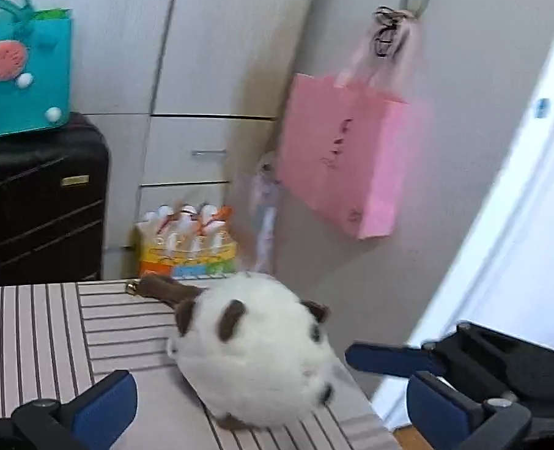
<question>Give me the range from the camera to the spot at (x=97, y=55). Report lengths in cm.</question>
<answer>The spot at (x=97, y=55) sits about 82.7 cm away.</answer>
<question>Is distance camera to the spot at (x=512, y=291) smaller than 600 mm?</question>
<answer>No</answer>
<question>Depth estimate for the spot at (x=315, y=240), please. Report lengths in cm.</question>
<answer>Around 101.9 cm.</answer>
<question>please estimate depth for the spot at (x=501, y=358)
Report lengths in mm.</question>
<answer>201 mm from the camera.</answer>
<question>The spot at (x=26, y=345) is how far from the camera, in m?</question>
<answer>It's about 0.214 m away.</answer>
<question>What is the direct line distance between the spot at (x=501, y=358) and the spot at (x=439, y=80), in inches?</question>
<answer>About 24.6 in apart.</answer>
